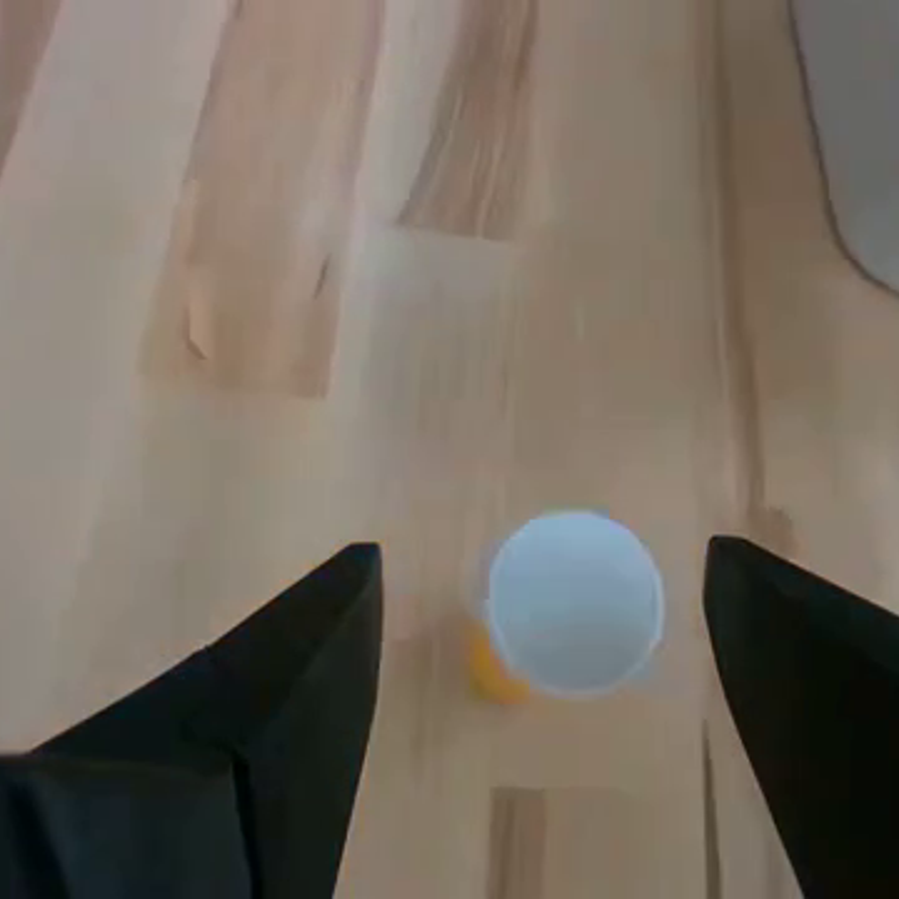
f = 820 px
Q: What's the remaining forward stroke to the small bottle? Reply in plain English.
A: Approximately 6 mm.
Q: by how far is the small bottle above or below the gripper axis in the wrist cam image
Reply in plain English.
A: Target offset 7 mm down.
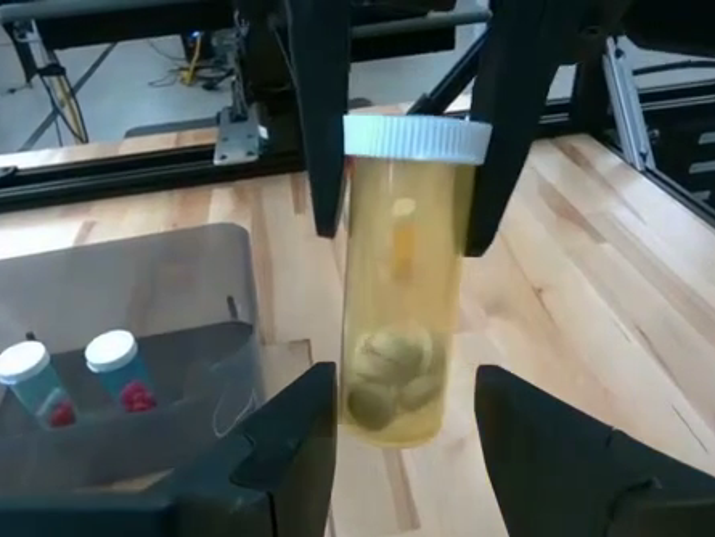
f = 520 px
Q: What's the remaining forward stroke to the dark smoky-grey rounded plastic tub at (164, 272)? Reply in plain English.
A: Approximately 251 mm.
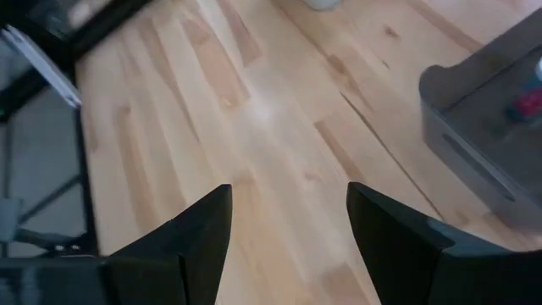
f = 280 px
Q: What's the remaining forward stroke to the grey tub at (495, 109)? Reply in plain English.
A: Approximately 140 mm.
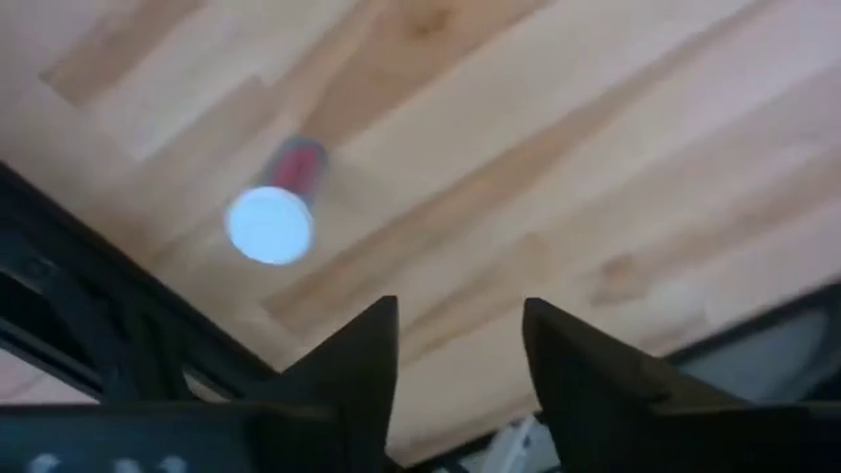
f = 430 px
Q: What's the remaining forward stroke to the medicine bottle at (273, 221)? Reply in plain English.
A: Approximately 45 mm.
